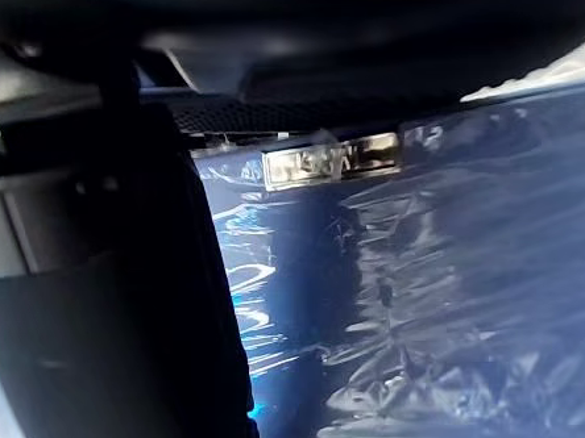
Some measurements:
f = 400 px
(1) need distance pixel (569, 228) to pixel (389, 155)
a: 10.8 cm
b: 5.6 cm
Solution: b
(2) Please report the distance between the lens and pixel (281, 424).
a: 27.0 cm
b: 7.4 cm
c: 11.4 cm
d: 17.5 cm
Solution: c
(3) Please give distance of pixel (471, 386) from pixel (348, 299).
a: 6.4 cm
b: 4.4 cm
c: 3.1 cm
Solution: b
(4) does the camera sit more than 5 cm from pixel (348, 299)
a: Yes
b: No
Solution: a
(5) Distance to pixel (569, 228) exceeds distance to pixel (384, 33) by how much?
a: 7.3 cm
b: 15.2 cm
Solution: a
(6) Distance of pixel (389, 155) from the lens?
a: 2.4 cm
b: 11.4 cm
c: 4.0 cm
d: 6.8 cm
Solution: b
